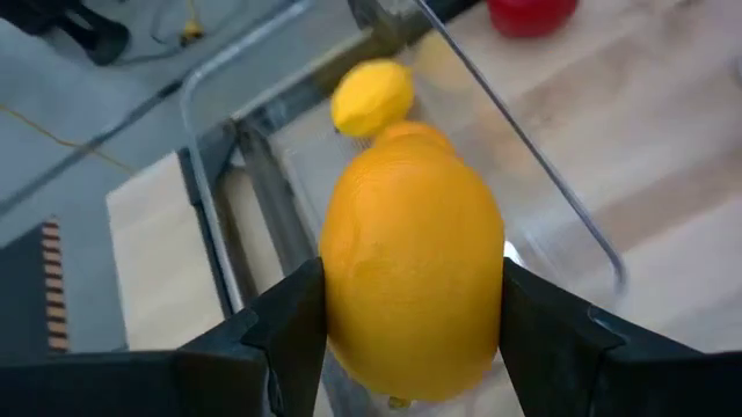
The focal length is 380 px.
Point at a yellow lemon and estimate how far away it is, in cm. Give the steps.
Location: (375, 93)
Endpoints: (332, 117), (411, 75)
Apparent size = √((411 − 332)² + (117 − 75)²) = 89 px
Actual size ≈ 6.6 cm
Distance = focal length × actual size ÷ apparent size = 380 × 6.6 ÷ 89 = 28.2 cm
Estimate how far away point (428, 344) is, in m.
0.086
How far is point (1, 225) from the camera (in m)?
1.820
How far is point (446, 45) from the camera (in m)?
0.311
